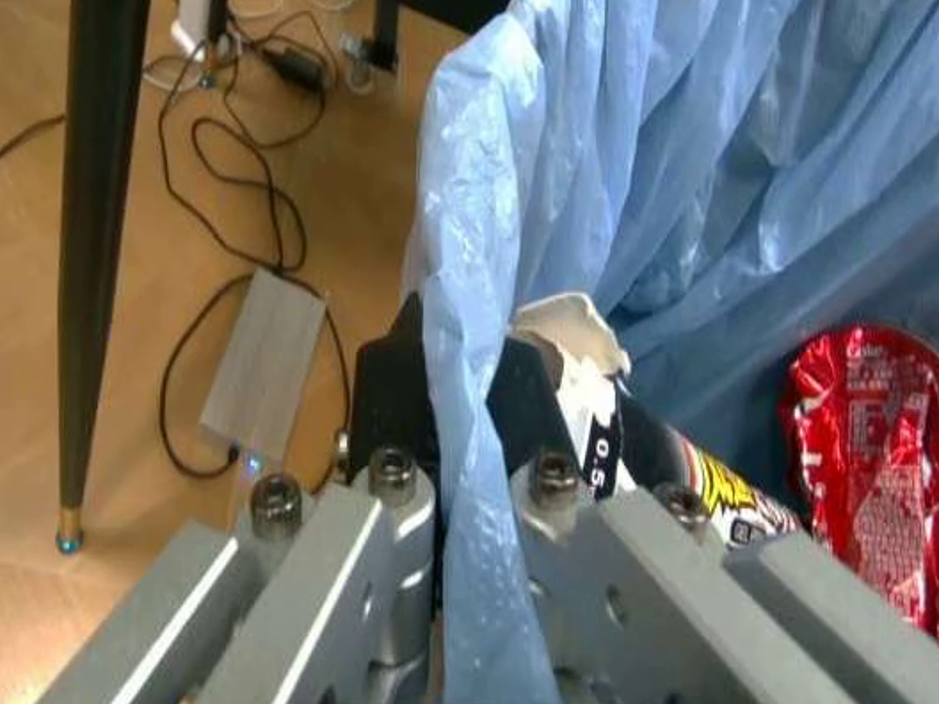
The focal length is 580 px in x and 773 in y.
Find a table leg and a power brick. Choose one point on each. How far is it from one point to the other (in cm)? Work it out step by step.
Table leg: pixel (93, 200), depth ≈ 42.4 cm
Power brick: pixel (264, 368), depth ≈ 92.3 cm
Difference in the image plane ≈ 12.2 cm
Depth difference = 92.3 - 42.4 = 49.9 cm
Straight-line distance = √(difference in the image plane² + depth difference²) = √(12.2² + 49.9²) = 51.4 cm
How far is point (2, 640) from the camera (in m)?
0.693
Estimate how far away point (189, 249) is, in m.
1.006
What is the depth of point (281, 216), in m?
1.104
